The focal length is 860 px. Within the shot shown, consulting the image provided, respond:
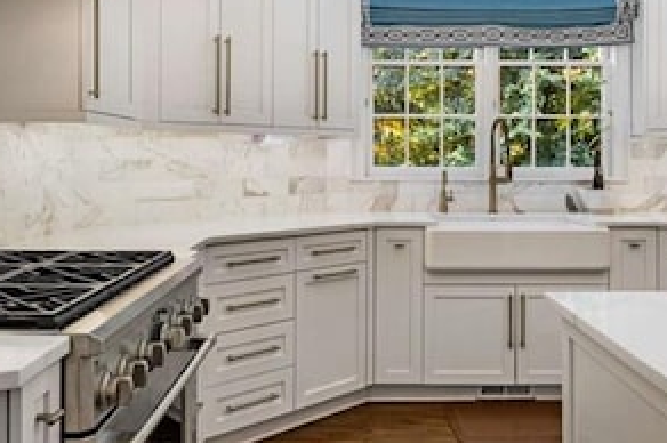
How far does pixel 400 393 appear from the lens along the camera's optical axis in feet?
13.5

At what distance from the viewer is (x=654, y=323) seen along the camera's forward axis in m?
1.48

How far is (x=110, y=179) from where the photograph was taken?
3.38 meters

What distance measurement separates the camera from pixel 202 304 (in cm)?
234

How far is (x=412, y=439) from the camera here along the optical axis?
3.57 meters

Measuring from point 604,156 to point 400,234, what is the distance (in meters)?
1.40

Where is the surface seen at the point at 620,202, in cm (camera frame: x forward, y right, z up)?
(459, 153, 10)

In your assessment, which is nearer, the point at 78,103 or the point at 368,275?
the point at 78,103

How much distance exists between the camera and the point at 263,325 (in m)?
3.41

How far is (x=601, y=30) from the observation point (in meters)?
4.49

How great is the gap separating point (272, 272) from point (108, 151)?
798mm

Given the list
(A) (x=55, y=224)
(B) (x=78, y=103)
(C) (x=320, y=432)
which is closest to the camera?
(B) (x=78, y=103)

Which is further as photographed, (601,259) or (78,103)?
(601,259)

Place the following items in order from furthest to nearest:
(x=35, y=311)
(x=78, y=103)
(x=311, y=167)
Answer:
1. (x=311, y=167)
2. (x=78, y=103)
3. (x=35, y=311)

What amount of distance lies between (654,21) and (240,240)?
2378 mm

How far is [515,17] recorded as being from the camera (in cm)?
449

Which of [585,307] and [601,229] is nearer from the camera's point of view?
[585,307]

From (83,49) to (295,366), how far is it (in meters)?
1.67

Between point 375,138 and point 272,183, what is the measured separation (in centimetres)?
70

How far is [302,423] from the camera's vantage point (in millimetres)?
3739

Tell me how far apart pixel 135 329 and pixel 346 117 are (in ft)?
8.17

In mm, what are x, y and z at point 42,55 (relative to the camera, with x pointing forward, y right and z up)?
(2480, -840, 479)

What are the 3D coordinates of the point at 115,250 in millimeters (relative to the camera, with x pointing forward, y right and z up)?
(2446, -618, -80)
